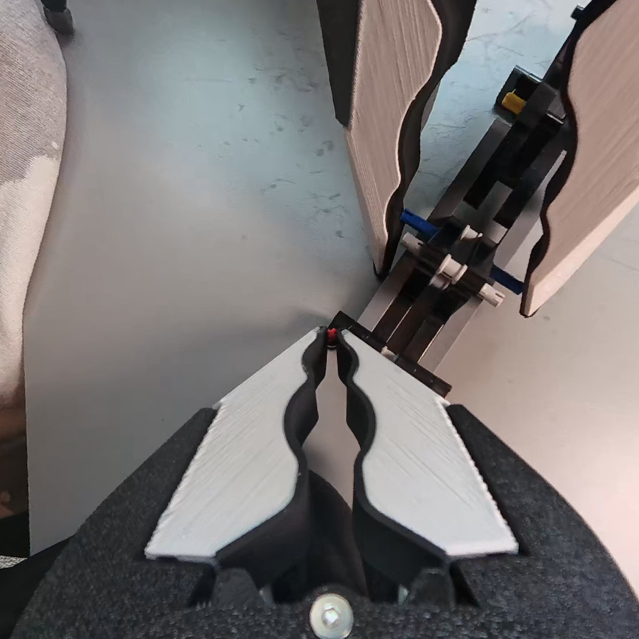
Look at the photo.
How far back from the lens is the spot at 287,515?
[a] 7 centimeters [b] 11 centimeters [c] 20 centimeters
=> a
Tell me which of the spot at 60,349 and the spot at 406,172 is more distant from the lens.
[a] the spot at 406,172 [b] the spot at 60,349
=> b
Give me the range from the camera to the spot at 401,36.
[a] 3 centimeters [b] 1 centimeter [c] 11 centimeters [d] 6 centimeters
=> c
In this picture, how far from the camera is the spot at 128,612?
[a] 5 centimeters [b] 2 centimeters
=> a
